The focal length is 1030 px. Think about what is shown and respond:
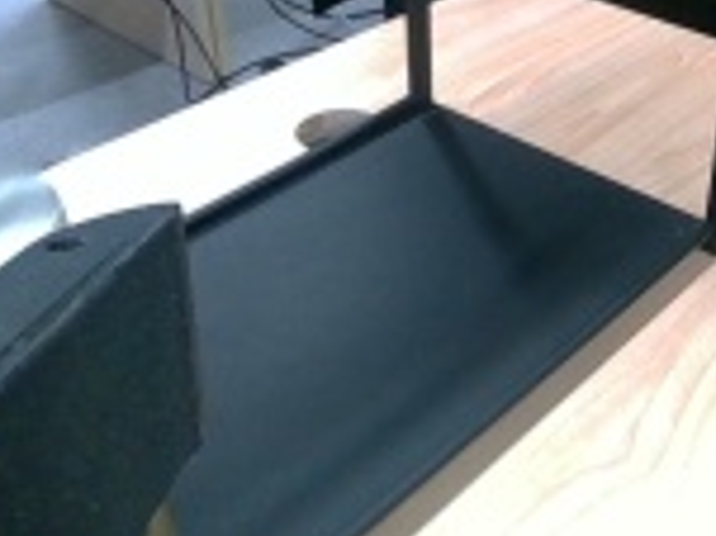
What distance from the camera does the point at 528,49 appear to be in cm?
67.7

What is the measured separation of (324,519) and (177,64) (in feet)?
6.142

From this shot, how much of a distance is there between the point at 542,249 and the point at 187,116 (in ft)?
0.787

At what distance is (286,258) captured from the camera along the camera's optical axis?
1.619 ft

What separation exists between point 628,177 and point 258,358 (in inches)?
9.00

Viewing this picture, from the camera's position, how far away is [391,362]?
1.420 feet

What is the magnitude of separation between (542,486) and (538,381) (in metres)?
0.047

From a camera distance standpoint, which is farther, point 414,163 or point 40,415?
point 414,163

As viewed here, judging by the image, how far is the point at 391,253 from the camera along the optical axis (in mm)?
492

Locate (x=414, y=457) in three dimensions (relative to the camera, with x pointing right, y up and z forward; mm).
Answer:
(23, -69, 388)

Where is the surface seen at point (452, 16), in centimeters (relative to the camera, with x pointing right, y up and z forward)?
(6.8, 17.9, 72.6)

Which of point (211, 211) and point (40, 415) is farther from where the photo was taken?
point (211, 211)

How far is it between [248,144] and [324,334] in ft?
0.565

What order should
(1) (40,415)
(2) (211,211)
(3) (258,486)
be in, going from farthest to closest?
(2) (211,211) > (3) (258,486) > (1) (40,415)

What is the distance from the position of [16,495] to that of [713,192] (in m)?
0.445

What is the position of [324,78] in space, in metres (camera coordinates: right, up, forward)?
(-0.018, 0.117, 0.645)

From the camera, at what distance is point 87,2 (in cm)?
232.8

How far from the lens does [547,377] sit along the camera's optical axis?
16.70 inches

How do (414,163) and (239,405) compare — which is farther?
(414,163)

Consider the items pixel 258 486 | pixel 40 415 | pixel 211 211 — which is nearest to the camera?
pixel 40 415

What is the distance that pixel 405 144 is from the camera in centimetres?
57.0

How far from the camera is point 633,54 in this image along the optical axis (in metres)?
0.664

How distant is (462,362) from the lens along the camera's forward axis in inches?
16.85
